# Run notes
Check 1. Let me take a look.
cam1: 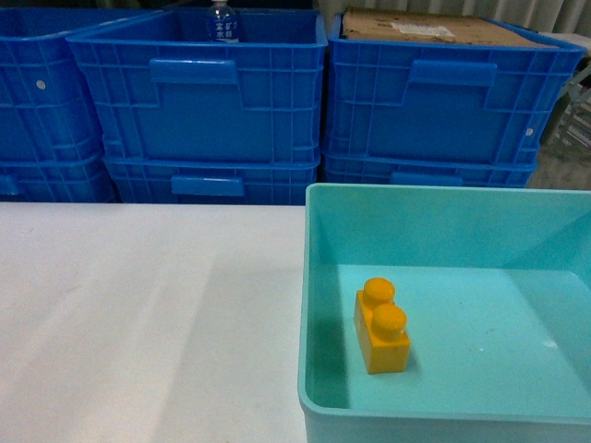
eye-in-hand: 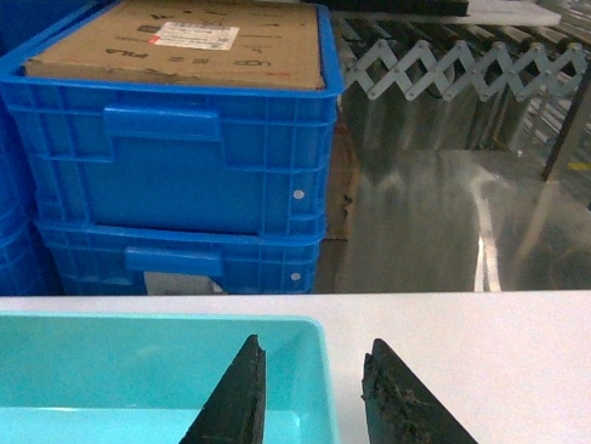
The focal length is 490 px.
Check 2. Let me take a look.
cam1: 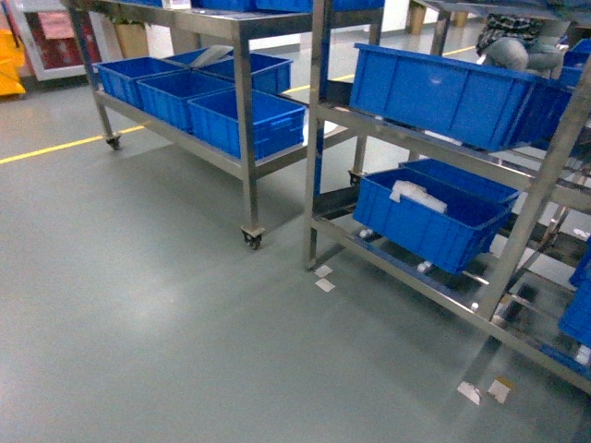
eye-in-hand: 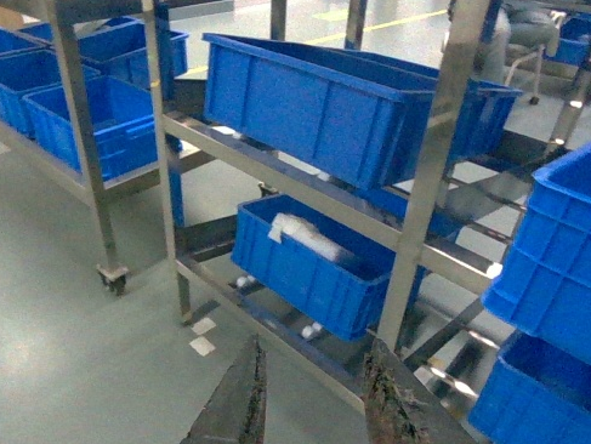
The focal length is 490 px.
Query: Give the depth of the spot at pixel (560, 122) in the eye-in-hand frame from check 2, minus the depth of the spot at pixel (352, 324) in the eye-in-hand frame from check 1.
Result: 723 mm
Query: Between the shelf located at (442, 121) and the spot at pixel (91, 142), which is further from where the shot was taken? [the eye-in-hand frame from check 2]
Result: The spot at pixel (91, 142)
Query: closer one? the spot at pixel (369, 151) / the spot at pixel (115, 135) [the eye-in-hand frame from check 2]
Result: The spot at pixel (369, 151)
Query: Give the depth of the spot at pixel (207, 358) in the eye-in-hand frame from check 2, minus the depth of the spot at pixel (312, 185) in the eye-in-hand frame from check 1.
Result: 860 mm
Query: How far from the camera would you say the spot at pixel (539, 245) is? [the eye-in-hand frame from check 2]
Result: 504 mm
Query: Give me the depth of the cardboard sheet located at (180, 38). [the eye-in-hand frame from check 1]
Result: 607 mm
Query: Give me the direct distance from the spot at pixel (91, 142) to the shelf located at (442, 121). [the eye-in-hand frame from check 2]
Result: 950 mm
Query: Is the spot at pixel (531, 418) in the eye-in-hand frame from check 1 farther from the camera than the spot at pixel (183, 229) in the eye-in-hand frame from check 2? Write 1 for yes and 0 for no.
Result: 0
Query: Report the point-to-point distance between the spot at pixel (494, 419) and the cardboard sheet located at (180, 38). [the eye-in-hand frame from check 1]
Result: 541 mm
